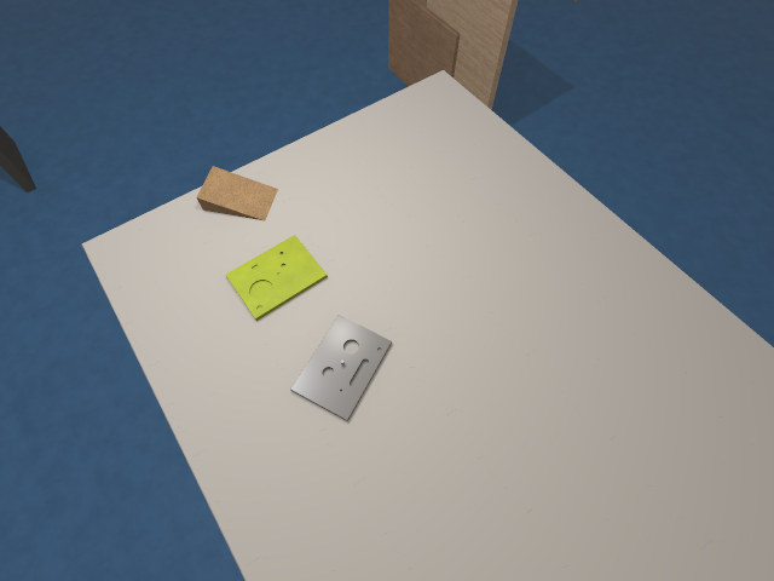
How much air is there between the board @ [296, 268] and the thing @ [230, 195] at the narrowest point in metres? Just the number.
0.078

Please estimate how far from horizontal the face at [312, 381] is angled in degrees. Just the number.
0

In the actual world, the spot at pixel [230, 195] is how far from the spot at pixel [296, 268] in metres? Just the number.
0.240

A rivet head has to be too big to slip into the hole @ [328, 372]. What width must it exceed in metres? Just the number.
0.022

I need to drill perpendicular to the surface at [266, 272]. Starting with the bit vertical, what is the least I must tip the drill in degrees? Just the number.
1

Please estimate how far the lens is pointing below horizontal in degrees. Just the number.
61

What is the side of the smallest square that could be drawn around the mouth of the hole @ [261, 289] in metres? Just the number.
0.047

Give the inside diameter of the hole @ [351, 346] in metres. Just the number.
0.029

